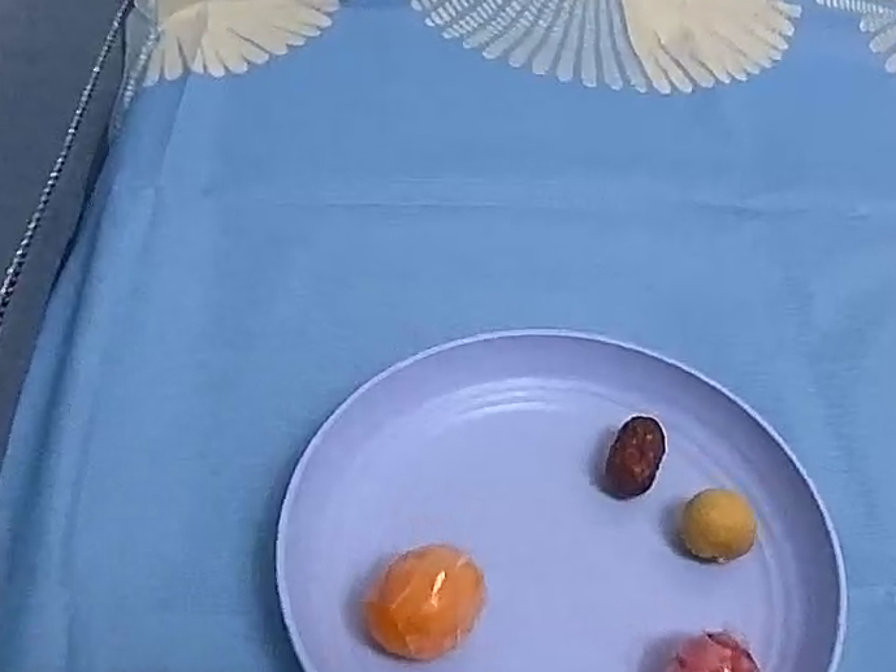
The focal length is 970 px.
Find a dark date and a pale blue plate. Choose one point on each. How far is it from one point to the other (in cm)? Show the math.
Dark date: at (636, 458), depth ≈ 35.1 cm
Pale blue plate: at (464, 399), depth ≈ 37.3 cm
Offset in the image plane ≈ 6.7 cm
Depth offset = 37.3 - 35.1 = 2.2 cm
Distance = √(offset in the image plane² + depth offset²) = √(6.7² + 2.2²) = 7.1 cm
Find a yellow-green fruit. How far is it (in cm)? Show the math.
Location: (718, 527)
Opposite edges: (676, 525), (757, 525)
Apparent size = 757 - 676 = 81 px
Real size ≈ 3.0 cm
Distance from the camera = focal length × real size / apparent size = 970 × 3.0 / 81 = 35.9 cm
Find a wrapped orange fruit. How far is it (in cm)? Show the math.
Location: (425, 601)
Opposite edges: (393, 656), (456, 547)
Apparent size = √((456 - 393)² + (656 - 547)²) = 126 px
Real size ≈ 4.1 cm
Distance from the camera = focal length × real size / apparent size = 970 × 4.1 / 126 = 31.6 cm
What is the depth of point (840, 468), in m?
0.38
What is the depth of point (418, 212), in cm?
45.5
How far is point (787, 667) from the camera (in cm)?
31.3
